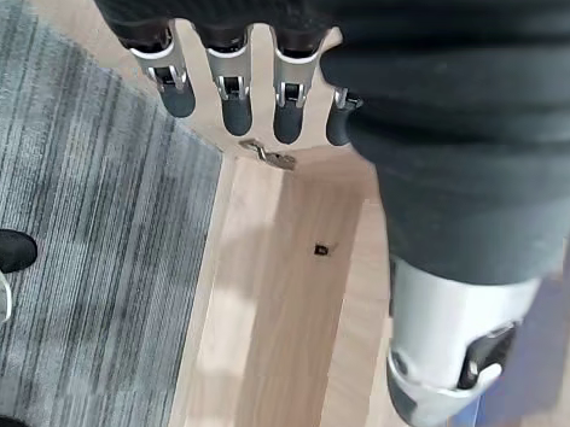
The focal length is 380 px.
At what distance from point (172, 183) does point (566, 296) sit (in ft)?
1.958

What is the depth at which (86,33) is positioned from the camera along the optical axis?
0.504 meters

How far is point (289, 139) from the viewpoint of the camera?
194mm

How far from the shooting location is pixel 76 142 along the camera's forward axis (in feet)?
1.878

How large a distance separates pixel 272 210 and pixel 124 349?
1.178 feet

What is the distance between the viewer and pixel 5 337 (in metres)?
0.534

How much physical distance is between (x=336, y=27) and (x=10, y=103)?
0.623 m

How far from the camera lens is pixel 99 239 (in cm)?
60.1

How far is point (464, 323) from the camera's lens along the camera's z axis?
0.217 feet

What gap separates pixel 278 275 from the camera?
0.728 metres

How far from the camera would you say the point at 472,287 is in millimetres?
62

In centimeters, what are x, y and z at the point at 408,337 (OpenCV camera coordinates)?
(2.4, 2.4, 7.4)

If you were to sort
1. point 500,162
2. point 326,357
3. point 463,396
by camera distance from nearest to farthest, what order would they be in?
point 500,162 < point 463,396 < point 326,357

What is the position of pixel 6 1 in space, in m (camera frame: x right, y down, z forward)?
(-0.387, -0.295, 0.511)

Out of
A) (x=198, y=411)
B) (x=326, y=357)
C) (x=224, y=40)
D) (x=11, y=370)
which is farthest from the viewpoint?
(x=326, y=357)

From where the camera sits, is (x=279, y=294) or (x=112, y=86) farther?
(x=279, y=294)

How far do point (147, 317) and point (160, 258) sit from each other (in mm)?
108

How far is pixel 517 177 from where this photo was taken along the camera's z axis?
52 mm

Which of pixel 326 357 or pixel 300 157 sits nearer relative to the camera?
pixel 300 157

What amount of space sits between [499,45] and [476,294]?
3.7 cm

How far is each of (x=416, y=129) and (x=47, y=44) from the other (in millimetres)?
653

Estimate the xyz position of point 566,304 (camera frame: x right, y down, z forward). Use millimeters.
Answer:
(349, 114, 490)

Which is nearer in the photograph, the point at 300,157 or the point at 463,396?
the point at 463,396
